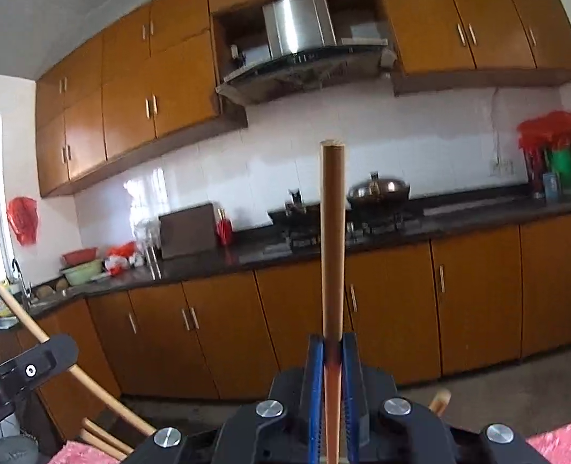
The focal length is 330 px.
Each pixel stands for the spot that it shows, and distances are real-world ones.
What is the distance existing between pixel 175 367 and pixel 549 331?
196.5cm

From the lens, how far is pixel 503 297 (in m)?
1.211

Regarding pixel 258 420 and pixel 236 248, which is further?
pixel 236 248

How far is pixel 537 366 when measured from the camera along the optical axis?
3.830ft

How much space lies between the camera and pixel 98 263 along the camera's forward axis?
2209mm

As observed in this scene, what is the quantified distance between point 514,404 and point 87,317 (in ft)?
7.629

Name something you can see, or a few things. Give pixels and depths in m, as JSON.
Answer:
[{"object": "upright chopstick", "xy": [332, 244], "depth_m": 0.095}]

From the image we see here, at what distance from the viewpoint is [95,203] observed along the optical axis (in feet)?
7.795

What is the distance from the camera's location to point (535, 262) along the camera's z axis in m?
1.153

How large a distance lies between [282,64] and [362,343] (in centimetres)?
135.1

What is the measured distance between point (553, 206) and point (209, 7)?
208.0cm

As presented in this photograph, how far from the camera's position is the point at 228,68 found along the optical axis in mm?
1745

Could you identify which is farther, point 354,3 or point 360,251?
point 354,3

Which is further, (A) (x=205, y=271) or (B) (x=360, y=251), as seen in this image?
(A) (x=205, y=271)

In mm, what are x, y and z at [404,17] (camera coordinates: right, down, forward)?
(548, -1100, 1342)

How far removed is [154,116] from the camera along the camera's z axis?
171.0cm

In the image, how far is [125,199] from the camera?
2.292 meters

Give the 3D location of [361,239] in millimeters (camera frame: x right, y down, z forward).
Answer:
(319, 30, 1368)
